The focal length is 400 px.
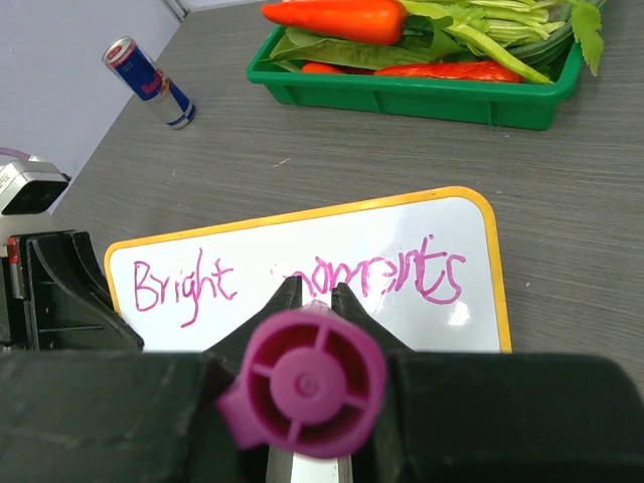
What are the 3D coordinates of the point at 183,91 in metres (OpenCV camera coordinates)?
(-0.235, -0.252, 0.659)

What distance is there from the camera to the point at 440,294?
221 mm

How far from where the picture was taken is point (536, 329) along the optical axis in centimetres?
29.2

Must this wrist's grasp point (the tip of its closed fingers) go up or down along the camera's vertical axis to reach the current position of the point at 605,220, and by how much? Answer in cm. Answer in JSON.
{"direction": "up", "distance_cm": 3.4}

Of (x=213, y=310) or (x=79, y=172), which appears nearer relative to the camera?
(x=213, y=310)

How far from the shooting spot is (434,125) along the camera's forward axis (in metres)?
0.414

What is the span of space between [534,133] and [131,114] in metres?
0.648

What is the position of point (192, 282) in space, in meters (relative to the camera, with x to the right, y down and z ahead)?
(-0.096, 0.030, 0.290)

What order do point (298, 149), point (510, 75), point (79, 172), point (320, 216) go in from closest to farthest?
point (320, 216) → point (510, 75) → point (298, 149) → point (79, 172)

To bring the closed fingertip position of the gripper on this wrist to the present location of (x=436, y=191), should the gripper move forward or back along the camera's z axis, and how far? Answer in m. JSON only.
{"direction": "forward", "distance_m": 0.066}

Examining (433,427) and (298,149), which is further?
(298,149)

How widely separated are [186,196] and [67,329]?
10.08 inches

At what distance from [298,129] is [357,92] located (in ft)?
0.336

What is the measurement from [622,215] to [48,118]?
81.3 centimetres

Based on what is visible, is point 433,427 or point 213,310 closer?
point 433,427

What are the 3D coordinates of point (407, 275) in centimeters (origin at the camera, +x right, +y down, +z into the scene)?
(4.8, 2.0, 22.7)

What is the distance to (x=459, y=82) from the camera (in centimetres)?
34.9

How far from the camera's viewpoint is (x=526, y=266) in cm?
31.5

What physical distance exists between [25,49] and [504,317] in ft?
2.585

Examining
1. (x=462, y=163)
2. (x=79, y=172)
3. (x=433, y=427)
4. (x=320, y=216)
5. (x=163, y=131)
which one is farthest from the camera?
(x=79, y=172)

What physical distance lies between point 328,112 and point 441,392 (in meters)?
0.489

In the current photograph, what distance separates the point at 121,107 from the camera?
0.766 metres

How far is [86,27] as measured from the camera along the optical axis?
0.687 metres

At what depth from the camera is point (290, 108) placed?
0.524 metres

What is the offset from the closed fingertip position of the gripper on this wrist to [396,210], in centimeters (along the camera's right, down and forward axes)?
(4.5, -3.5, 7.6)

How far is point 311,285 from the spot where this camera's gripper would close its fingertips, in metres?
0.103

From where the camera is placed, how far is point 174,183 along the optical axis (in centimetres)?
55.6
